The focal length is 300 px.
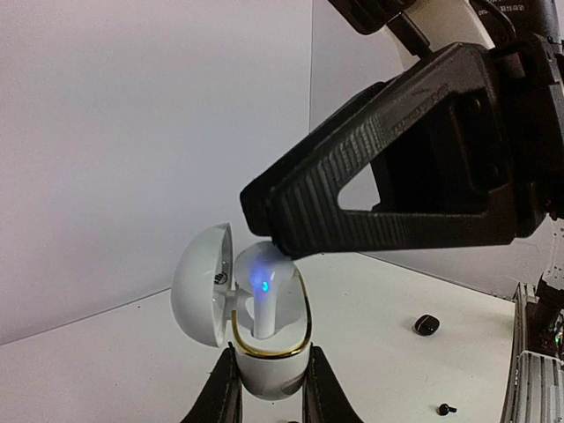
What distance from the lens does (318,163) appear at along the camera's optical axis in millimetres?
72

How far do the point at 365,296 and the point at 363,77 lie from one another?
2.026 feet

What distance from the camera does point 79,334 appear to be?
1.506 feet

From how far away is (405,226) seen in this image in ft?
0.253

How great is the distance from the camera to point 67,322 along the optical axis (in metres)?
0.502

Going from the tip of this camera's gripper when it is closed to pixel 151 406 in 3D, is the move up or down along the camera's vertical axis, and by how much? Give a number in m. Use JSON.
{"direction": "down", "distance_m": 0.235}

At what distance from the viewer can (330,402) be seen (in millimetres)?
61

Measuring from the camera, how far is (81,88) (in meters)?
0.438

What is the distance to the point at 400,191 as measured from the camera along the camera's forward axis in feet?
0.354

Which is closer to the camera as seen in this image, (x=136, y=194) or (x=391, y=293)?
(x=136, y=194)

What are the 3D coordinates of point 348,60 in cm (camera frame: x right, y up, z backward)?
(23.1, 44.9, -82.8)

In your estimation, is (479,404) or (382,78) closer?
(479,404)

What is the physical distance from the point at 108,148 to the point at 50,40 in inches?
9.44

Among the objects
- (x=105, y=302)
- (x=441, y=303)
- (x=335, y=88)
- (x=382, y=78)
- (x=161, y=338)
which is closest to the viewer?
(x=161, y=338)

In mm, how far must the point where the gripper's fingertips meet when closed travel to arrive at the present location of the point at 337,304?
579

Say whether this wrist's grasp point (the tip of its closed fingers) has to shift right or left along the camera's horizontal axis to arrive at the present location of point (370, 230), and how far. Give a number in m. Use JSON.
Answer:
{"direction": "right", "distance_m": 0.026}

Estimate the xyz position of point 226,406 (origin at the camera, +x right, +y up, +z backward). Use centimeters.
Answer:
(-1.1, -4.8, -6.0)

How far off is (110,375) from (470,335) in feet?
2.213

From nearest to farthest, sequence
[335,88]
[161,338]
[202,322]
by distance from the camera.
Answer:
[202,322]
[161,338]
[335,88]

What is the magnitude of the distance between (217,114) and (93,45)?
333 millimetres

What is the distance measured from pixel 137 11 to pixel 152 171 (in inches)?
13.31

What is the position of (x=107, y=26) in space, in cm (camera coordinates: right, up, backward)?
(-31.3, 33.7, -43.3)

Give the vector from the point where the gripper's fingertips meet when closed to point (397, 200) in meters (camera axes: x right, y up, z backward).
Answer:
(0.048, 0.055, -0.016)

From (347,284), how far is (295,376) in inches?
26.85

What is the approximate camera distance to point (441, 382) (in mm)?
380

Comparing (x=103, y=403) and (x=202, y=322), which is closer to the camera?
(x=202, y=322)

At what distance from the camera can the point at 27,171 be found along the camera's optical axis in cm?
40.0
